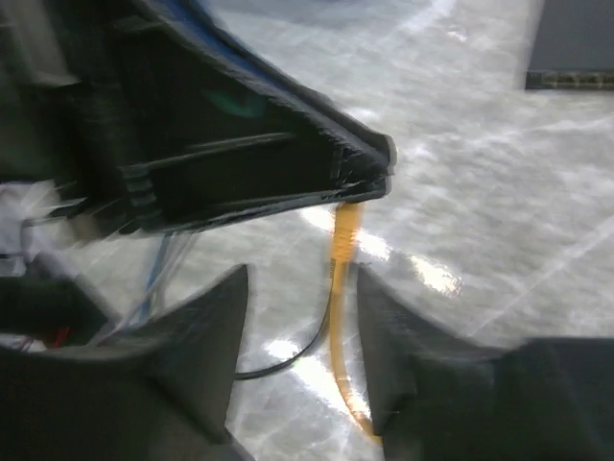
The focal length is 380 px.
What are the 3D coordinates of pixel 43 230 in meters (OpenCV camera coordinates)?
(-0.374, 0.003, 0.516)

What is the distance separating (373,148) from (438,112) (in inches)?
9.48

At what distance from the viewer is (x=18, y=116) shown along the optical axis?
105 mm

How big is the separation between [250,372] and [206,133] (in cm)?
25.2

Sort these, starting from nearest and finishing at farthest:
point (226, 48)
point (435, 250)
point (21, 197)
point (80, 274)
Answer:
point (226, 48) < point (435, 250) < point (80, 274) < point (21, 197)

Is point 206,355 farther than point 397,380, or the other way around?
point 206,355

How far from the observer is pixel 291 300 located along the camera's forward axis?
0.331 meters

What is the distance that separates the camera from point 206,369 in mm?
93

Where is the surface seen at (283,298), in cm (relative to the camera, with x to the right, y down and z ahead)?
(-2.7, 6.2, 33.4)

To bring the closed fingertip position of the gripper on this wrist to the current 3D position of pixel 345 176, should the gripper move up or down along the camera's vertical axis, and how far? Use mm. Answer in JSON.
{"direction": "up", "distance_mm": 36}

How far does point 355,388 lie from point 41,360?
271mm

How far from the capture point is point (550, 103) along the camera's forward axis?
29.9cm

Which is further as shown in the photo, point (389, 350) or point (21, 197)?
point (21, 197)

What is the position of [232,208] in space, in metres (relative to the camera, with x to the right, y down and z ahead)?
(-0.028, -0.007, 0.130)

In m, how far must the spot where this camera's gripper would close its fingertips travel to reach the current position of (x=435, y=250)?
0.178

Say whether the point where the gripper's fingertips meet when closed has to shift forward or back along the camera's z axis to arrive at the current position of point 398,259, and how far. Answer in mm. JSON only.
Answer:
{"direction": "forward", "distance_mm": 156}

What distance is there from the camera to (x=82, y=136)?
0.112 meters

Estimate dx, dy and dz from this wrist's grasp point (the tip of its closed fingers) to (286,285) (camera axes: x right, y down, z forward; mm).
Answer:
(-20, 33, 188)

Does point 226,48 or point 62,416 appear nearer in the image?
point 62,416

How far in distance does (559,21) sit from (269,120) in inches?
11.68

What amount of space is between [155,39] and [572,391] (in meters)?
0.127

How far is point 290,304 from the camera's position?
0.330 m

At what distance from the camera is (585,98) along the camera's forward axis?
0.289 m

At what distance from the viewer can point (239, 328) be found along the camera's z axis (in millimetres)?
130

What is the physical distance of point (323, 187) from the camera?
5.14 inches

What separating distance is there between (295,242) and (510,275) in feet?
0.584

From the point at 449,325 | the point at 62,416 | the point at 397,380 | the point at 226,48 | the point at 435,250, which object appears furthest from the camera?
the point at 435,250
